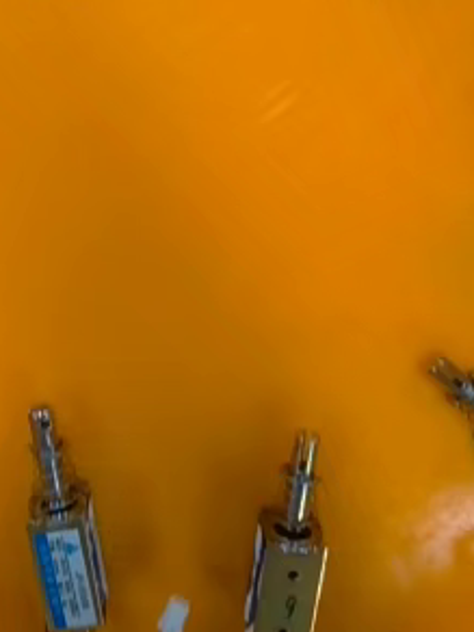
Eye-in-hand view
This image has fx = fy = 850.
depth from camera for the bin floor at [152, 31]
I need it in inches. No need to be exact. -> approximately 7 inches
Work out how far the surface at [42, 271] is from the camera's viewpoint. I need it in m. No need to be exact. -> approximately 0.18 metres
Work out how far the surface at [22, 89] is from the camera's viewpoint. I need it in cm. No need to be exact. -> approximately 17 centimetres
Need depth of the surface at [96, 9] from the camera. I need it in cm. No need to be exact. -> approximately 16 centimetres
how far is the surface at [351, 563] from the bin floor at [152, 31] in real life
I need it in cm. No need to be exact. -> approximately 13 centimetres
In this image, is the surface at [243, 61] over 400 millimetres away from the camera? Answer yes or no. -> no
